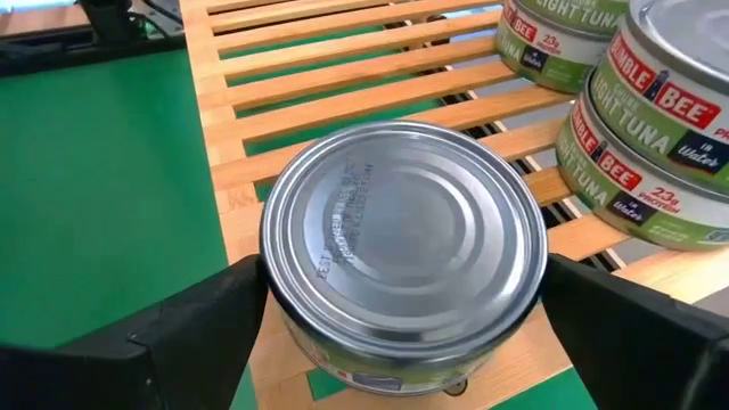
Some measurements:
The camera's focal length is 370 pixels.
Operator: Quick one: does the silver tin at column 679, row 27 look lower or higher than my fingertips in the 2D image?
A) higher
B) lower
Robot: A)
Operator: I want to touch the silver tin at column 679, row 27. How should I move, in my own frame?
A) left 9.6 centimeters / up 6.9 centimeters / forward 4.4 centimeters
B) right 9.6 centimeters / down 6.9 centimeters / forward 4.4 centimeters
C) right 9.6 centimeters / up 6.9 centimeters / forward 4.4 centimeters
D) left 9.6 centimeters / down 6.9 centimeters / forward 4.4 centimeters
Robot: C)
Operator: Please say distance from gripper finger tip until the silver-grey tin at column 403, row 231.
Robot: 1.9 centimeters.
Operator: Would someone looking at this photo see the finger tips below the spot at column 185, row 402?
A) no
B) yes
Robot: A)
